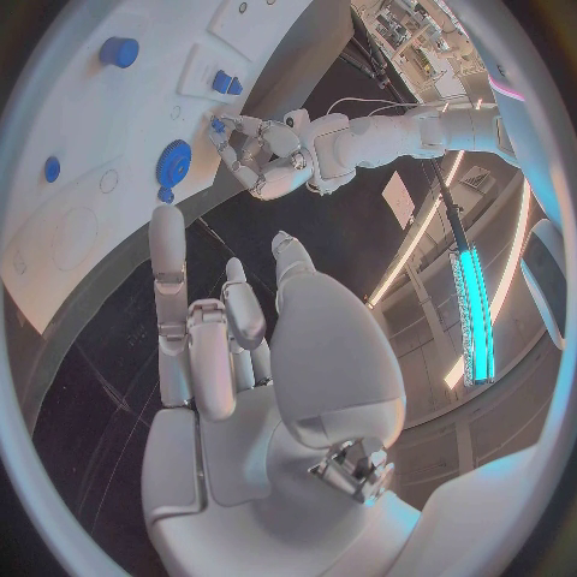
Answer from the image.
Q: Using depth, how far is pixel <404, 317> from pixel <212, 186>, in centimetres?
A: about 292.0 centimetres
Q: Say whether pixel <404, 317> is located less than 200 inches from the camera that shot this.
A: yes
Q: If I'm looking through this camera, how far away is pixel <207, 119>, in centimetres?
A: about 18.4 centimetres
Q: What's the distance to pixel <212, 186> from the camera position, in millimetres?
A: about 360 millimetres
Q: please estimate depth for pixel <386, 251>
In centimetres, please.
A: about 101.0 centimetres
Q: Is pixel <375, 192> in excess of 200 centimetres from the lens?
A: no
